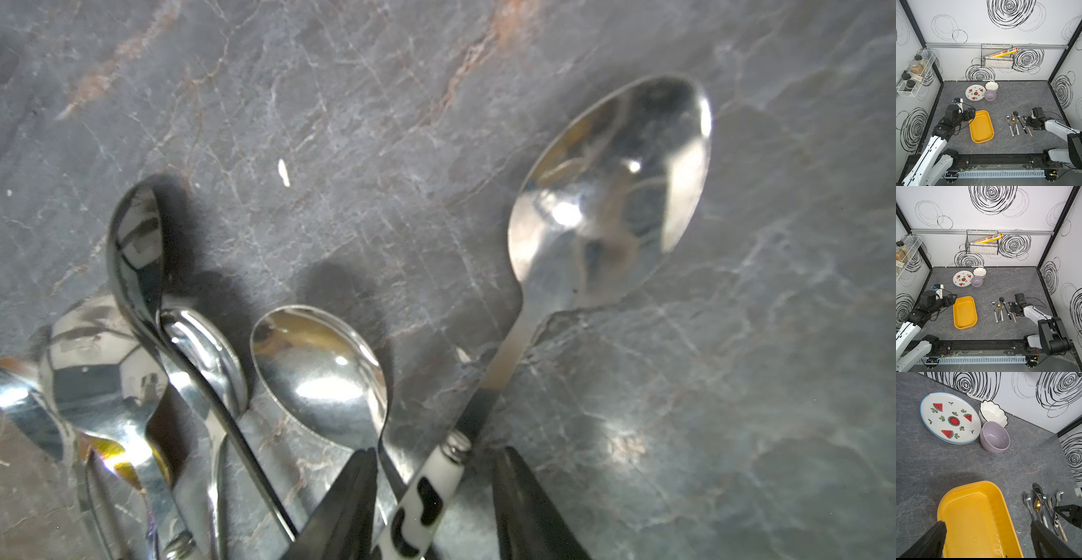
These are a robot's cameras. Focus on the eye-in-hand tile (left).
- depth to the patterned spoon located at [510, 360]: 10 centimeters
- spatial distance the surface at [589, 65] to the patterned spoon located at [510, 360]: 8 centimeters
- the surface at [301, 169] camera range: 11 centimeters
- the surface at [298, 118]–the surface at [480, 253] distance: 7 centimeters
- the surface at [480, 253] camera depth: 10 centimeters
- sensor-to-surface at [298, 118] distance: 11 centimeters
